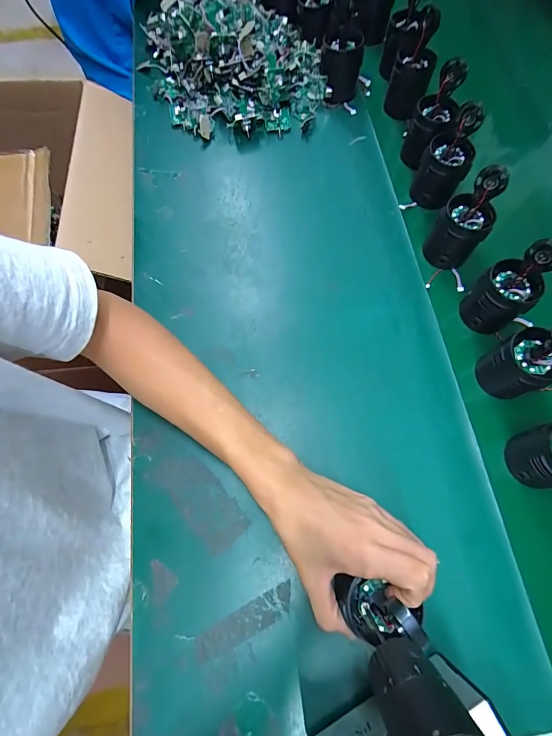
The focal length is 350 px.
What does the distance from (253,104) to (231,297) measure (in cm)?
30.0

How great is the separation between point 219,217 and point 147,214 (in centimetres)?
9.6

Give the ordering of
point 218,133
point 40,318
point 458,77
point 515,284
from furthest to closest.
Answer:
point 218,133 → point 458,77 → point 515,284 → point 40,318

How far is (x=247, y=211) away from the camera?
1.506ft

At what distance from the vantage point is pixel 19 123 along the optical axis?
0.586 m

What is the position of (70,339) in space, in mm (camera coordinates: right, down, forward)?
(-159, -22, 268)

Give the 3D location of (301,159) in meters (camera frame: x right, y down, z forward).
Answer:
(0.036, -0.300, 0.497)

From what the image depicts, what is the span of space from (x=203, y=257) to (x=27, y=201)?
0.302 m

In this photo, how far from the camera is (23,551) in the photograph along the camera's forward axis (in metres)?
0.275

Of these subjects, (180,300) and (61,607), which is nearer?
(61,607)

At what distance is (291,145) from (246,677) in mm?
626

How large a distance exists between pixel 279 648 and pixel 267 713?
43mm

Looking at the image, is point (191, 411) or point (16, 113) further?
point (16, 113)

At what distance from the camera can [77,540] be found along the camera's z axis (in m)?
0.338

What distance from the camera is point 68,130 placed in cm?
58.5

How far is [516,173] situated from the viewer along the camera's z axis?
3.076ft

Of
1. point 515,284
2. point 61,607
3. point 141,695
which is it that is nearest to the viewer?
point 141,695

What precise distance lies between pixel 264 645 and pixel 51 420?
0.938ft

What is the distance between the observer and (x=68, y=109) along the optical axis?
557mm

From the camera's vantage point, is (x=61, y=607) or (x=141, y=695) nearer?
(x=141, y=695)

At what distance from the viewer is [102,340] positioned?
0.309 meters

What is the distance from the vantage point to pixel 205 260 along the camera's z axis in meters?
0.434

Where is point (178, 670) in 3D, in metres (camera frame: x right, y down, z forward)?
(-0.081, 0.252, 0.288)
